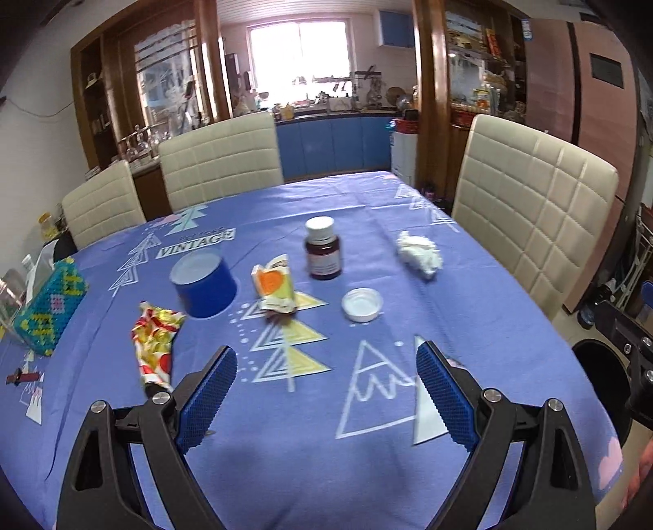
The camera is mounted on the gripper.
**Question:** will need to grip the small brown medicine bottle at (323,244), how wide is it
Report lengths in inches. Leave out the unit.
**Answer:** 1.6

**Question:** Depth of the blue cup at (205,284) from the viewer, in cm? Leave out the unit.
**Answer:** 25.8

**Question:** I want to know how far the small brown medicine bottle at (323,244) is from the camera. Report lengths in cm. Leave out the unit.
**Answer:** 28.3

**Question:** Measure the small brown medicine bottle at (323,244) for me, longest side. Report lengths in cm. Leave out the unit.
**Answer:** 7.6

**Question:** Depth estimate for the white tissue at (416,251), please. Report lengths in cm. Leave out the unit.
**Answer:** 28.3

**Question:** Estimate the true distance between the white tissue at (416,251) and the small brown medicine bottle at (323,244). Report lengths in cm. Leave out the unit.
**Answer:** 11.0

